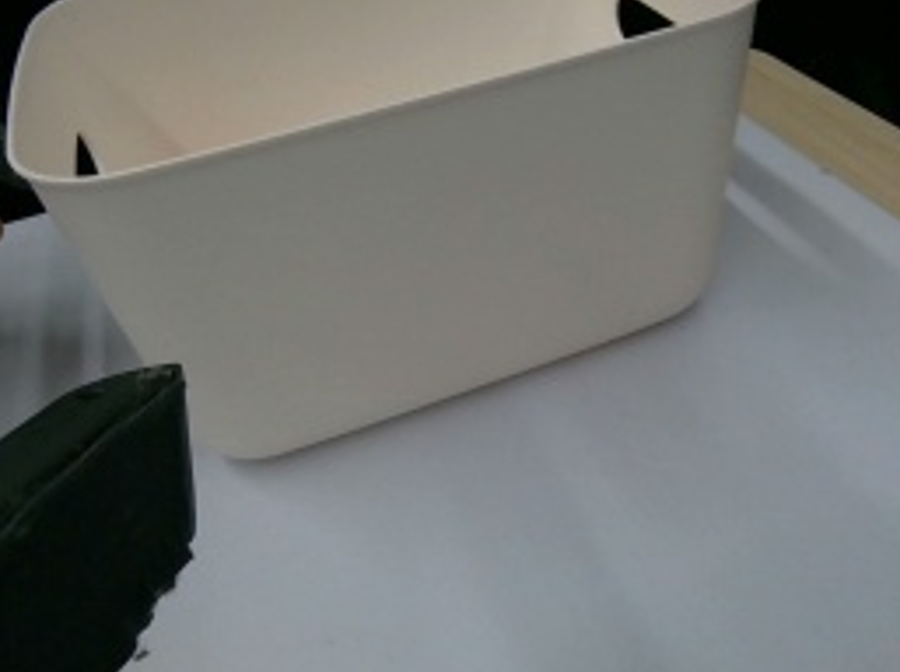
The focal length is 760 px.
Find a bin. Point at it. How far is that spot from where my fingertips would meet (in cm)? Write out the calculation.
Where the fingertips would meet: at (545, 376), depth ~ 11.2 cm
Bin: at (369, 131), depth ~ 23.0 cm
Forward = object depth - fingertip depth = 23.0 - 11.2 = 11.8 cm
Right of the fingertips ~ -4.4 cm
Down from the fingertips ~ -6.7 cm
Distance = sqrt(forward**2 + right**2 + down**2) = sqrt(11.8**2 + (-4.4)**2 + (-6.7)**2) = 14.3 cm
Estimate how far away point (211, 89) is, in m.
0.375
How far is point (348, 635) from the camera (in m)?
0.265
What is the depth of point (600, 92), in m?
0.254
